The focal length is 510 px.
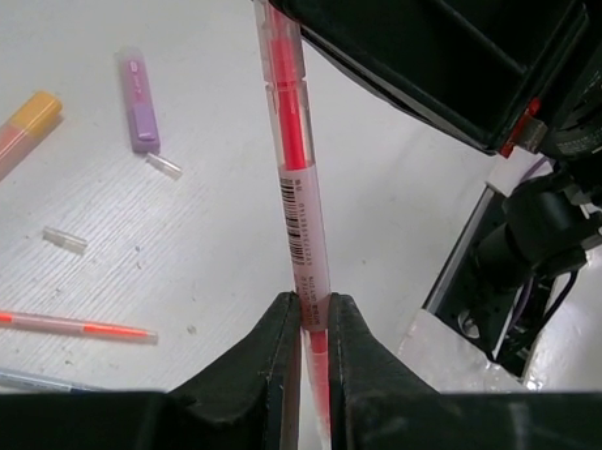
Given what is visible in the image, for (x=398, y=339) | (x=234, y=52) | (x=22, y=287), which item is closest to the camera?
(x=22, y=287)

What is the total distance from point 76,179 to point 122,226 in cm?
5.7

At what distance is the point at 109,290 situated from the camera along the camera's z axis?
1.362ft

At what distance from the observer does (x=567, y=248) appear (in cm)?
41.8

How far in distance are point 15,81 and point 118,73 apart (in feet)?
0.288

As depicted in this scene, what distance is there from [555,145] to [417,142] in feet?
1.238

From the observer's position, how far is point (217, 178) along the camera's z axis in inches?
19.47

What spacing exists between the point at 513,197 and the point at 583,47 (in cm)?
32.2

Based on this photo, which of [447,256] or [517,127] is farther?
[447,256]

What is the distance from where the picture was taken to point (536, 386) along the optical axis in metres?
0.495

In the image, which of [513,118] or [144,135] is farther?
[144,135]

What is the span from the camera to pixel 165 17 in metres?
0.567

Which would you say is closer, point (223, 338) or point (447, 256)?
point (223, 338)

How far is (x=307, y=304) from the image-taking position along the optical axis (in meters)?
0.148

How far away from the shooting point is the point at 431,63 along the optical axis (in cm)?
13.6

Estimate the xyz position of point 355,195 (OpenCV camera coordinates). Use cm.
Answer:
(5.8, -3.1, 53.8)

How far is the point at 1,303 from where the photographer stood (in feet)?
1.269

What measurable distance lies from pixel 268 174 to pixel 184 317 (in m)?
0.169

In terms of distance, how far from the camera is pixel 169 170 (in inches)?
18.97

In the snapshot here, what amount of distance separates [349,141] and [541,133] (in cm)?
42.1

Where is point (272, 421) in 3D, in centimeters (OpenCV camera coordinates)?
(-0.4, 2.7, 6.9)

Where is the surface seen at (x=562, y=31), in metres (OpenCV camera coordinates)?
(0.076, -0.056, 0.145)

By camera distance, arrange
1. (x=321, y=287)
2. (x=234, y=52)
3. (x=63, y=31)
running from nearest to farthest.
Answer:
(x=321, y=287), (x=63, y=31), (x=234, y=52)
